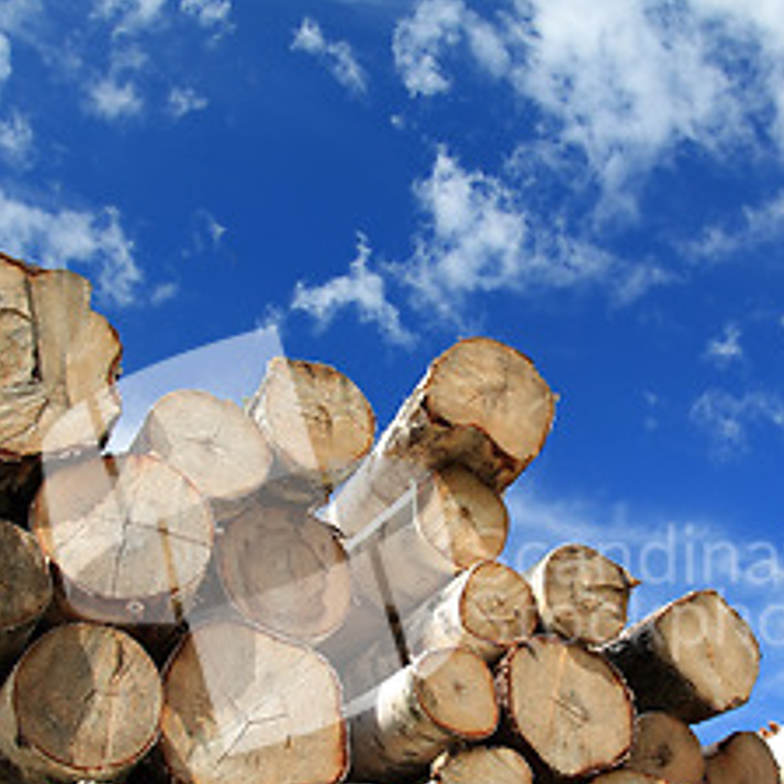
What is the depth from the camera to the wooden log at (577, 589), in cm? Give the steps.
Edge pixels: (528, 573), (628, 613)
Actual size parallel to the image plane ≈ 31.6 cm
Size in the image = √((628 − 528)² + (613 − 573)²) = 108 px
Focal length ≈ 1290 px
Depth = focal length × actual size ÷ size in the image = 1290 × 31.6 ÷ 108 = 377.4 cm
